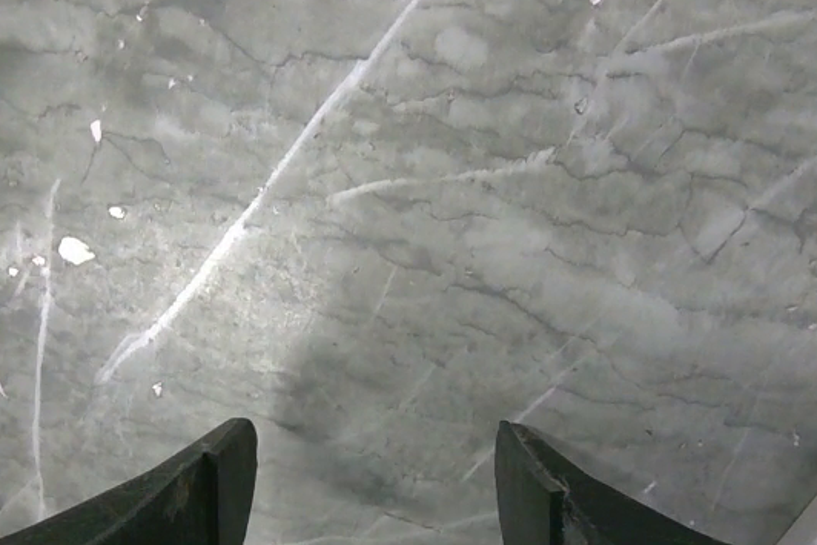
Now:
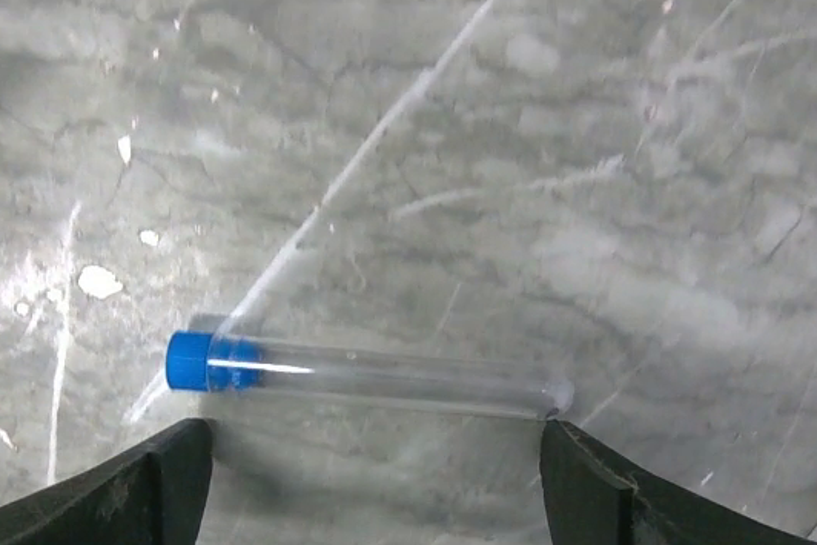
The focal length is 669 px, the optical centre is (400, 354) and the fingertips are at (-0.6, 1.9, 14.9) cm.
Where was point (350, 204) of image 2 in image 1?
[292, 188]
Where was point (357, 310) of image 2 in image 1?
[298, 290]
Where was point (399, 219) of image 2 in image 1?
[337, 204]
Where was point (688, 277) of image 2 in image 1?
[624, 275]
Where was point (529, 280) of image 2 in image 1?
[461, 270]
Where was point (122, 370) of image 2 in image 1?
[94, 333]
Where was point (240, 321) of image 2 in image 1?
[194, 294]
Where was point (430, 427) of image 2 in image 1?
[369, 409]
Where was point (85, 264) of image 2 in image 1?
[63, 235]
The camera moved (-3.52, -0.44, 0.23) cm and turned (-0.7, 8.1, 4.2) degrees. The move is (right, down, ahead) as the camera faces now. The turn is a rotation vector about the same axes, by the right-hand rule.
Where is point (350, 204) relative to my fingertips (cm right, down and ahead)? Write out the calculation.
Match in image 1: (292, 188)
Lens distortion: small
With the camera's turn undone = (292, 188) rotated by (0.7, -8.1, -4.2) degrees = (179, 186)
Shift in x = 179 − 350 = -171 px
Pixels from centre = 179 − 400 = -221 px
Depth = (focal length × move right − pixels from centre × move ahead) / shift = (669 × (-3.52) − (-221) × 0.23) / (-171) = (-2354.88 − (-50.83)) / (-171) = -2304.05 / (-171) = 13.5 cm
Right of the camera = (x − centre x) × depth / focal length = (350 − 400) × 13.5 / 669 = -1.0 cm
Down from the camera = (y − centre y) × depth / focal length = (204 − 354) × 13.5 / 669 = -3.0 cm
From the fingertips = (right, down, depth) − fingertips = (-1.0, -3.0, 13.5) − (-0.6, 1.9, 14.9) = (-0.4, -4.9, -1.4) cm
Would closing now pinch that exact spot? no
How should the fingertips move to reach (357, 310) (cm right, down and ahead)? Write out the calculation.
Match in image 1: (298, 290)
Lens distortion: small
With the camera's turn undone = (298, 290) rotated by (0.7, -8.1, -4.2) degrees = (193, 291)
Shift in x = 193 − 357 = -164 px
Pixels from centre = 193 − 400 = -207 px
Depth = (focal length × move right − pixels from centre × move ahead) / shift = (669 × (-3.52) − (-207) × 0.23) / (-164) = (-2354.88 − (-47.61)) / (-164) = -2307.27 / (-164) = 14.1 cm
Right of the camera = (x − centre x) × depth / focal length = (357 − 400) × 14.1 / 669 = -0.9 cm
Down from the camera = (y − centre y) × depth / focal length = (310 − 354) × 14.1 / 669 = -0.9 cm
From the fingertips = (right, down, depth) − fingertips = (-0.9, -0.9, 14.1) − (-0.6, 1.9, 14.9) = (-0.3, -2.8, -0.8) cm
Would closing now pinch that exact spot? no
